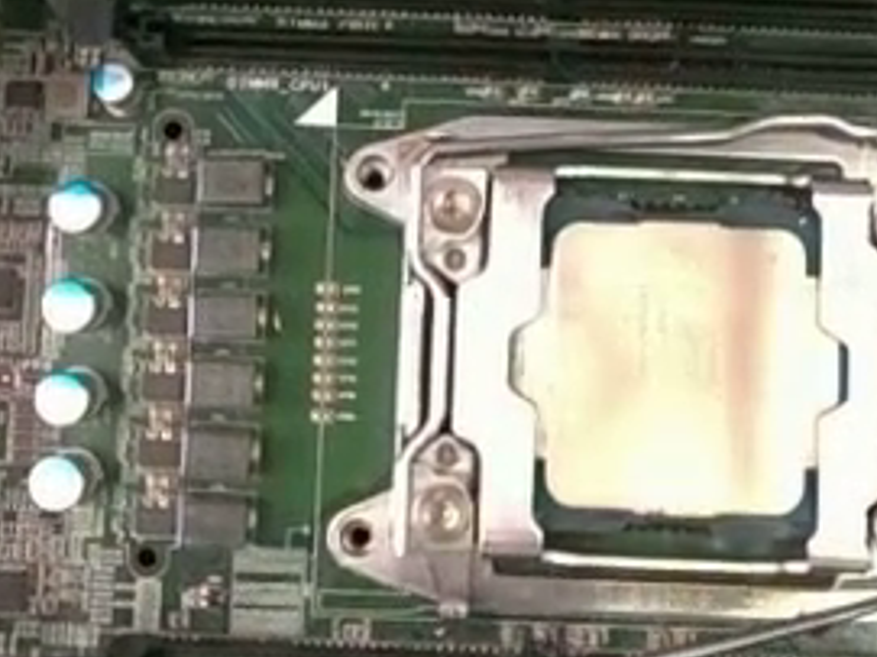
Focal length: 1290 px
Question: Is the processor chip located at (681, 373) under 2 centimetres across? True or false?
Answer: False.

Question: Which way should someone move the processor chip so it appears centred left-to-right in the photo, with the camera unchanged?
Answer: Left.

